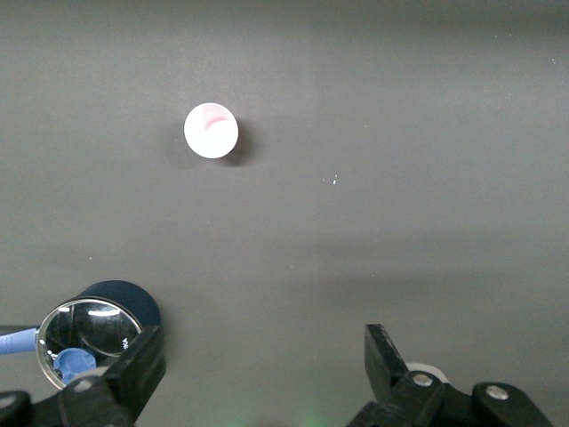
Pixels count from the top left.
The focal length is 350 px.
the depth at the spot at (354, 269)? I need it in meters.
Approx. 0.619 m.
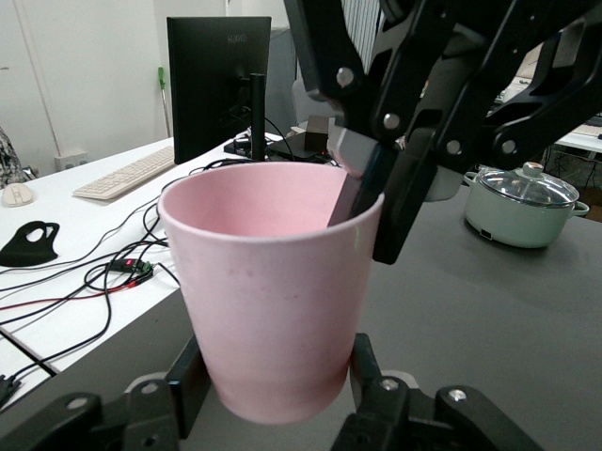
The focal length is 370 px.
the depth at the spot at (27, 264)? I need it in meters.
Approx. 0.748 m.
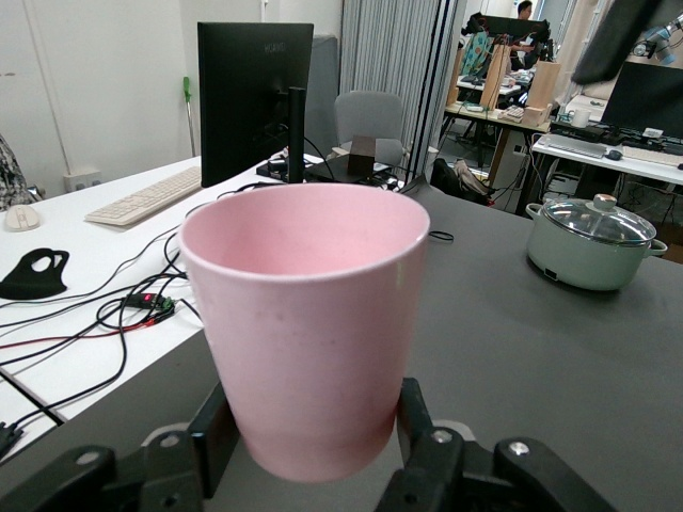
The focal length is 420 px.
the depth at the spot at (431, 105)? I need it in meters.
Approx. 1.274 m.
